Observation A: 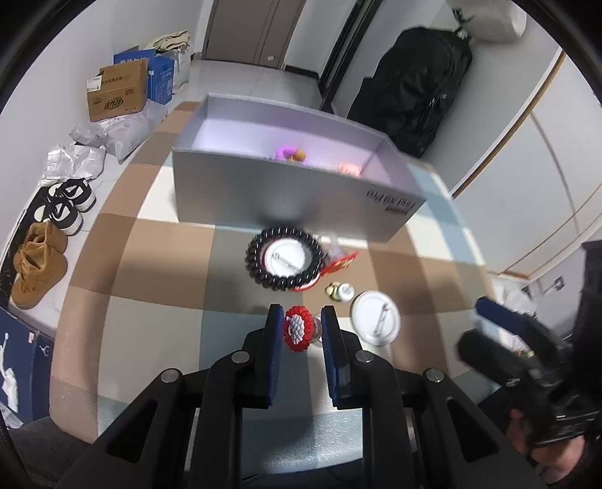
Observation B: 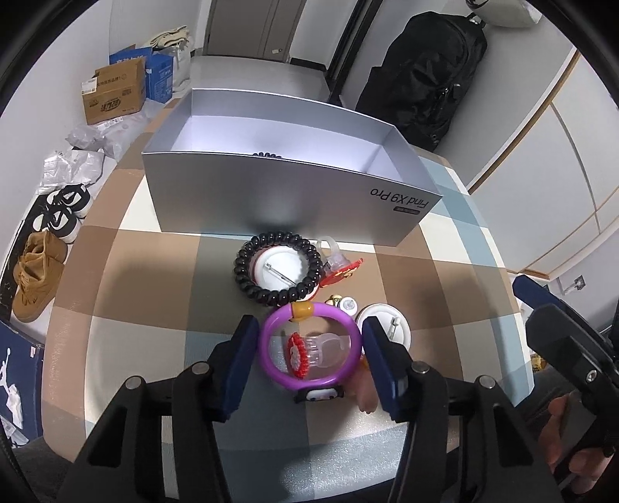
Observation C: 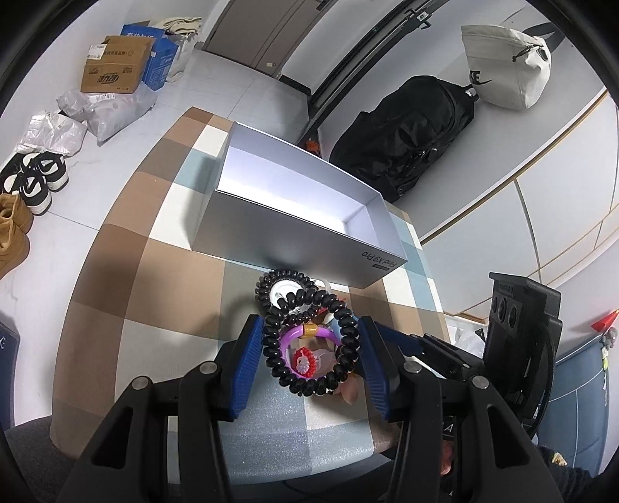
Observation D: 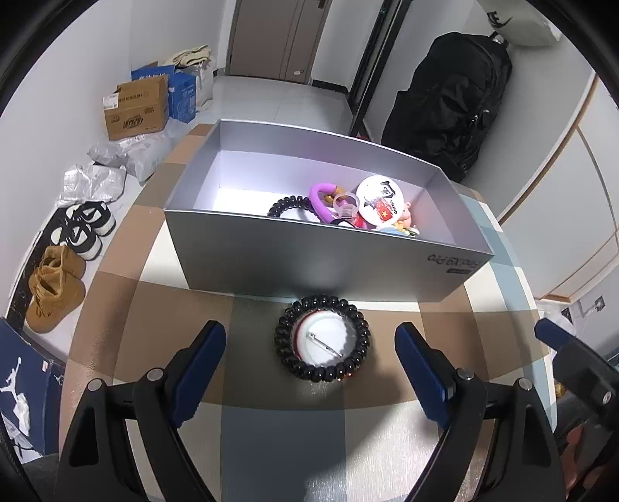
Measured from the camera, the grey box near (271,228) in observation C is 15.4 cm away.
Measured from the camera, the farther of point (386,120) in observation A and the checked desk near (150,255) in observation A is point (386,120) in observation A.
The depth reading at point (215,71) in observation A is 137.8 cm.
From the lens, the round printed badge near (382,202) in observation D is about 17.9 cm away.
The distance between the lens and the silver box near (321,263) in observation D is 11.2 cm.
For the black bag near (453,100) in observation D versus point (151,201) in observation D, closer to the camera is point (151,201) in observation D.
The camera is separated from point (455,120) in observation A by 38.8 cm.
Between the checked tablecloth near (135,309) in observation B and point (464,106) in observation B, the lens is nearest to the checked tablecloth near (135,309) in observation B.
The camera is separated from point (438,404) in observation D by 6.2 cm.
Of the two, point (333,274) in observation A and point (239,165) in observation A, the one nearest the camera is point (239,165) in observation A.
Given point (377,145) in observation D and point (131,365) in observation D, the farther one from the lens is point (377,145) in observation D.
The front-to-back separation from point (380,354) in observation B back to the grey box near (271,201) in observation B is 4.5 cm.
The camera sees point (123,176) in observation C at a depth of 55.7 cm.
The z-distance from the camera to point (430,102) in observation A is 36.4 cm.
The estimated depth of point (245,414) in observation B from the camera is 9.9 cm.
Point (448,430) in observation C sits 9.4 cm from the camera.
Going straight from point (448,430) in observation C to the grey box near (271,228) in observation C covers 16.9 cm.
